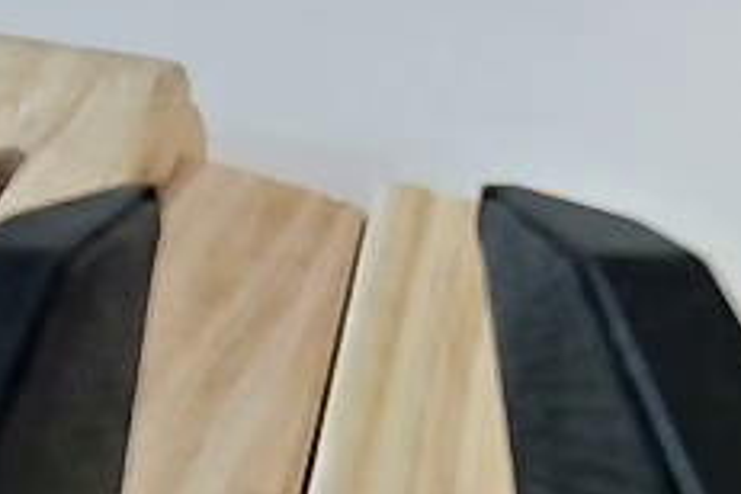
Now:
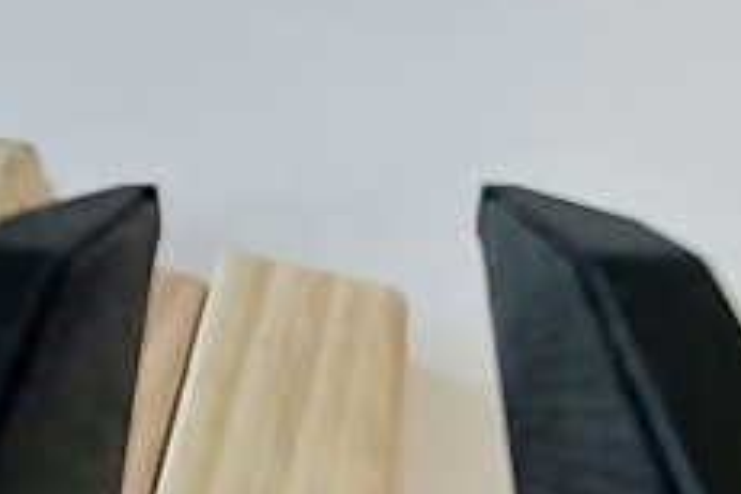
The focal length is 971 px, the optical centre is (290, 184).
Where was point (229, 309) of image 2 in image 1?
[392, 238]
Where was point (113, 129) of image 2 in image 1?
[249, 58]
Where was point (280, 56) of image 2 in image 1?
out of view
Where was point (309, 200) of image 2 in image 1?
[455, 135]
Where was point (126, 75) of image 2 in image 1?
[260, 5]
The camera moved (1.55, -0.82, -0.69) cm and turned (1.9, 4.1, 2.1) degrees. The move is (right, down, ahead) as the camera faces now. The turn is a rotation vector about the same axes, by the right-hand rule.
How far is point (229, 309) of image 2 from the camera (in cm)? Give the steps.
Same point in image 1: (392, 238)
Lens distortion: small
Without the rotation = (392, 238) rotated by (-1.9, -4.1, -2.1) degrees = (325, 268)
Disparity in x = 325 - 229 = 96 px
Pixels from centre = 325 - 290 = 35 px
Depth = (focal length * move right - pixels from centre * move ahead) / disparity = (971 * 1.55 - 35 * (-0.69)) / 96 = (1505.05 - (-24.15)) / 96 = 1529.2 / 96 = 15.9 cm
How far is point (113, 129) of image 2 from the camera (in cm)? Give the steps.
Same point in image 1: (249, 58)
Lens distortion: small
Without the rotation = (249, 58) rotated by (-1.9, -4.1, -2.1) degrees = (175, 93)
Disparity in x = 175 - 113 = 62 px
Pixels from centre = 175 - 290 = -115 px
Depth = (focal length * move right - pixels from centre * move ahead) / disparity = (971 * 1.55 - (-115) * (-0.69)) / 62 = (1505.05 - 79.35) / 62 = 1425.7 / 62 = 23.0 cm
